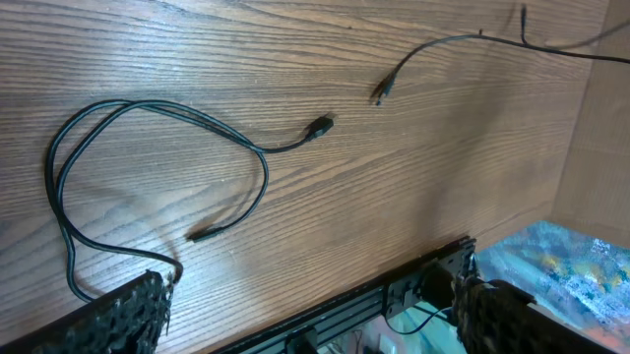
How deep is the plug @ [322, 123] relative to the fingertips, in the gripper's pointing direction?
~28 centimeters
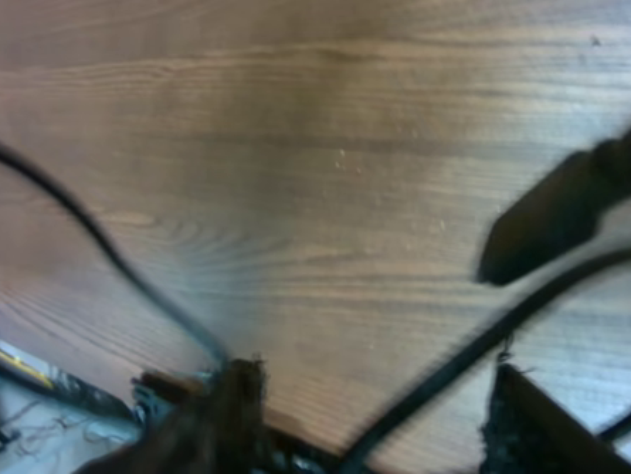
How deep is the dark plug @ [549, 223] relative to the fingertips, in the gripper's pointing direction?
~20 centimeters
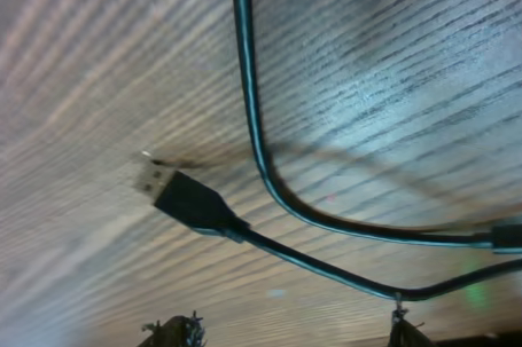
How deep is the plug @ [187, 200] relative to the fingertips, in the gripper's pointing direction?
~5 centimeters
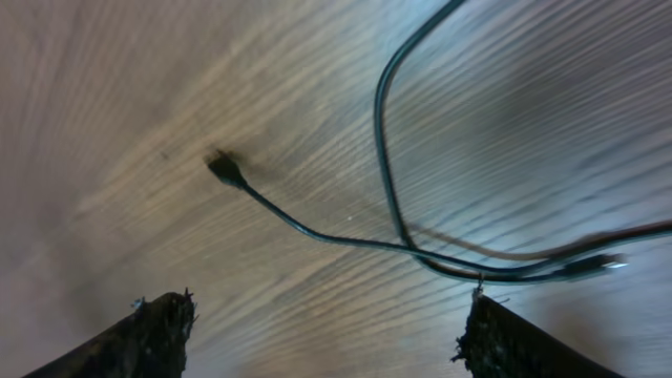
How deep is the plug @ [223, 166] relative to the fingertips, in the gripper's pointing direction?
~18 centimeters
